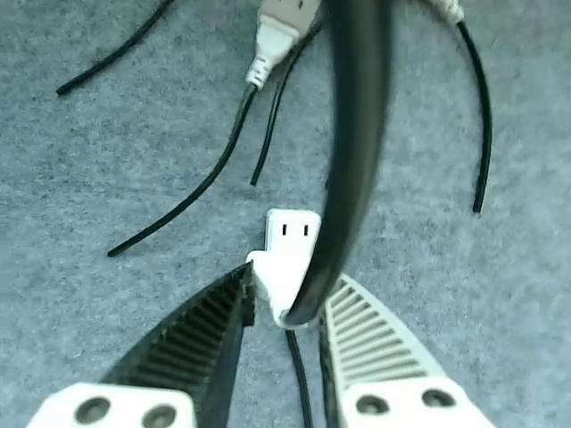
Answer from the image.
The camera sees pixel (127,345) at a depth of 0.237 meters.
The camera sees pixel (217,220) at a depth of 0.239 meters.
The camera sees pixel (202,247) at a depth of 0.238 meters.
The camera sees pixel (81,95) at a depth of 0.230 meters.
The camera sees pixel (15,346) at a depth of 0.231 meters.
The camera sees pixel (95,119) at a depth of 0.231 meters.
